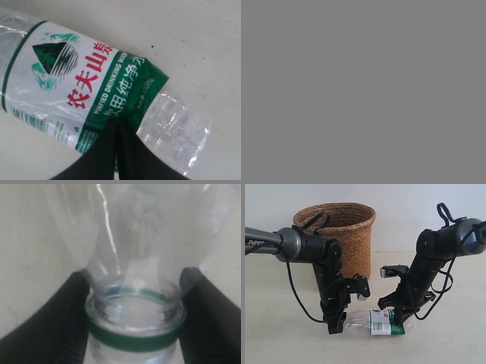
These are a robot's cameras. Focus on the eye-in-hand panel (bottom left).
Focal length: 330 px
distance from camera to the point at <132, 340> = 0.108 metres
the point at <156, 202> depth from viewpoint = 0.124 metres
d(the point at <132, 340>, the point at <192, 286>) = 0.027 metres
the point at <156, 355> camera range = 0.113 metres
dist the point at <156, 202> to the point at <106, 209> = 0.019 metres
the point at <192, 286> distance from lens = 0.111 metres
